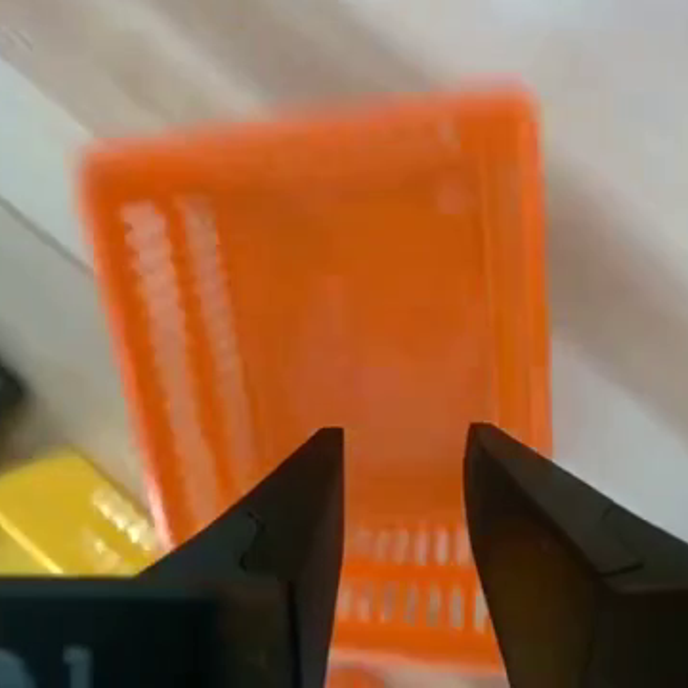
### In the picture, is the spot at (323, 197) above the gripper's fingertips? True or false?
True.

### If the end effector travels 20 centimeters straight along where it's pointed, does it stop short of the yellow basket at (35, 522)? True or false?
False.

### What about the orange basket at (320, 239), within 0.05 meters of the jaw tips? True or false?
False.

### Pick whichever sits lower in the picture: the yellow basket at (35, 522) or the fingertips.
The yellow basket at (35, 522).

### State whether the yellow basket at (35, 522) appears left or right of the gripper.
Left.

